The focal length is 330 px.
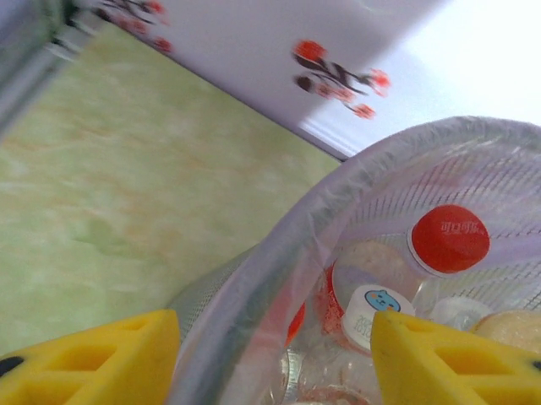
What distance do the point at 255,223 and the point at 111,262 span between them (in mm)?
150

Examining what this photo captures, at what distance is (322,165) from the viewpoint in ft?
1.410

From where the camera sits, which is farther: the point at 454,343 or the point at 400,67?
the point at 400,67

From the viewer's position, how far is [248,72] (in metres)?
0.380

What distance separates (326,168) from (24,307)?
344 mm

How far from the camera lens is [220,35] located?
0.348 m

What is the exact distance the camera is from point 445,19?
26.2cm

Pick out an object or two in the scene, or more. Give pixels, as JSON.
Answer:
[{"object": "red cap", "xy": [449, 239]}]

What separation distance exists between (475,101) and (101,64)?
0.381 meters

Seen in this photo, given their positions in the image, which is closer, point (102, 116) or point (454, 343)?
point (454, 343)

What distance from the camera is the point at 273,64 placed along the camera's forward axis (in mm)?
359

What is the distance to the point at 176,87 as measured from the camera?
1.236 ft

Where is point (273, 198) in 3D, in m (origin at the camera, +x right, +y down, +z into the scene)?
(0.003, -0.004, 0.389)

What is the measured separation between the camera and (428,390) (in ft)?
0.204

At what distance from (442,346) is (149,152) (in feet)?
1.085

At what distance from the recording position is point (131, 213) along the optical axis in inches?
12.68

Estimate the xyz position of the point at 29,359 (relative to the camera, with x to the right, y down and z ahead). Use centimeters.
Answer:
(-4.7, 3.1, 6.4)

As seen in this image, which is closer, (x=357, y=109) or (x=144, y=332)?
(x=144, y=332)
